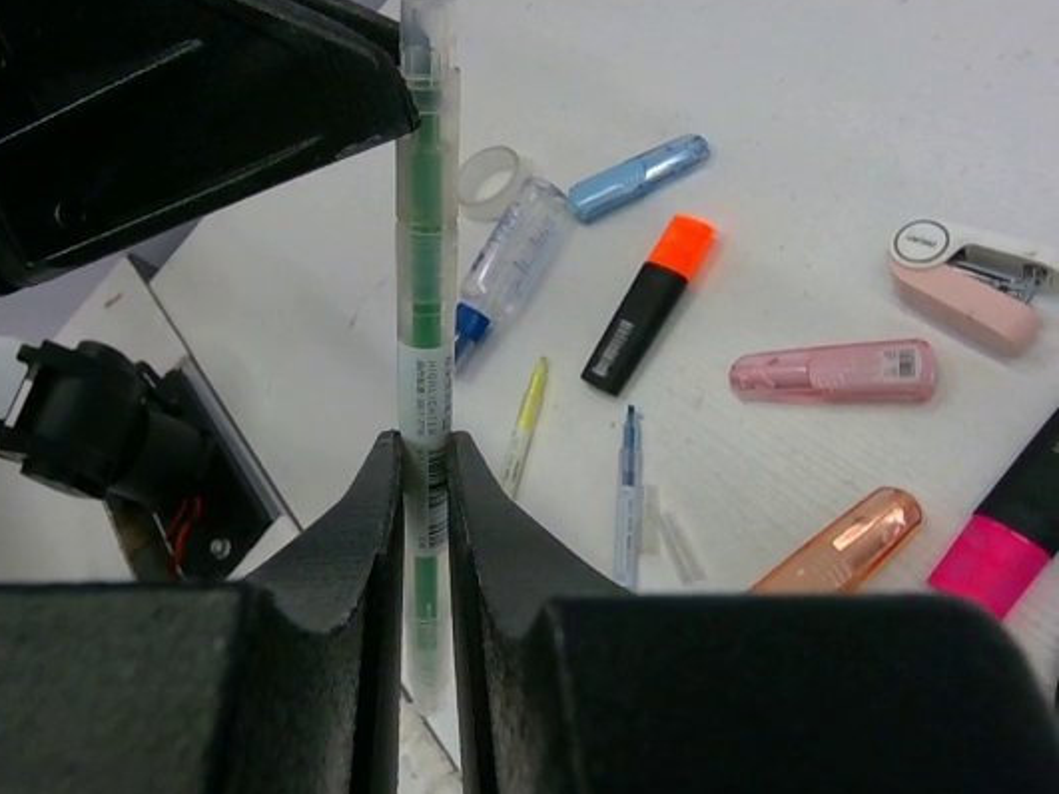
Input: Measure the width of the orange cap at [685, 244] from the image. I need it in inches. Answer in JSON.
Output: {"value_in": 1.0}
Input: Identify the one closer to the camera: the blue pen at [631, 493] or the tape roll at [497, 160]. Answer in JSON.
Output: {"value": "blue pen"}
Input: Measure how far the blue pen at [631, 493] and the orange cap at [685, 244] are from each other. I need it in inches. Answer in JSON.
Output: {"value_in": 5.4}
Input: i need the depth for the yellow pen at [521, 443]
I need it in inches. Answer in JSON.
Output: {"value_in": 16.9}
